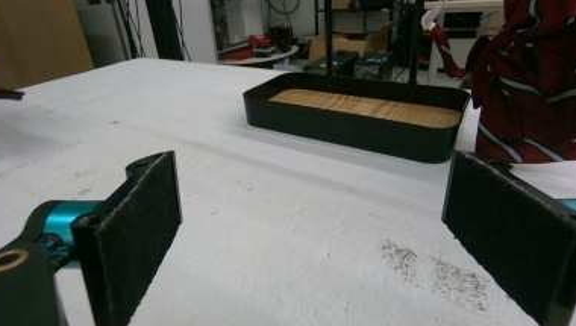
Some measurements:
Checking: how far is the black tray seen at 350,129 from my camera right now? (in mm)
273
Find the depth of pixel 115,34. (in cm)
202.7
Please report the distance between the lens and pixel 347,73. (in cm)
174.1
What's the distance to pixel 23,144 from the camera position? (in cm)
32.9
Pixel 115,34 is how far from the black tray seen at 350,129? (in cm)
223.8
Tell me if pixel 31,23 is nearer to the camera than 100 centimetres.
no
